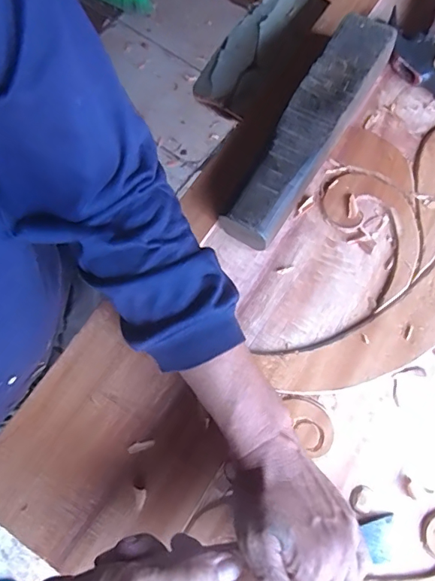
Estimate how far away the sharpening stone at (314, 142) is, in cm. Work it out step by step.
Edge pixels: (378, 20), (237, 240)
Real size ≈ 26.0 cm
Size in pixels = √((378 − 237)² + (240 − 20)²) = 261 px
Focal length ≈ 470 px
Distance from the camera = focal length × real size / size in pixels = 470 × 26.0 / 261 = 46.8 cm
